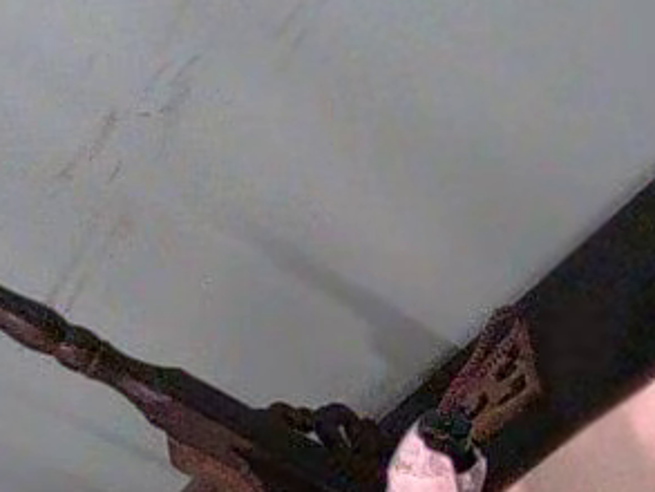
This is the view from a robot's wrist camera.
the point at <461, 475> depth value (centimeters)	15
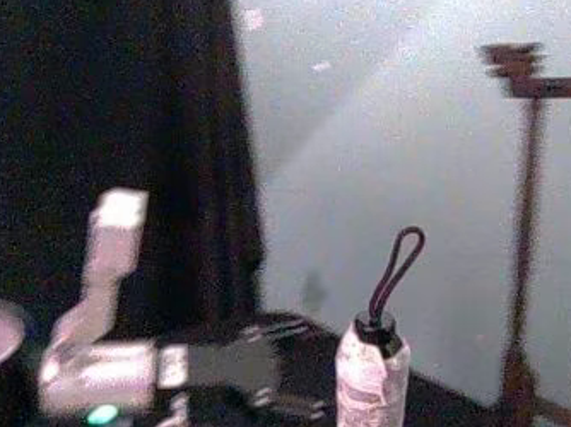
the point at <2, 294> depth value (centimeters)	102
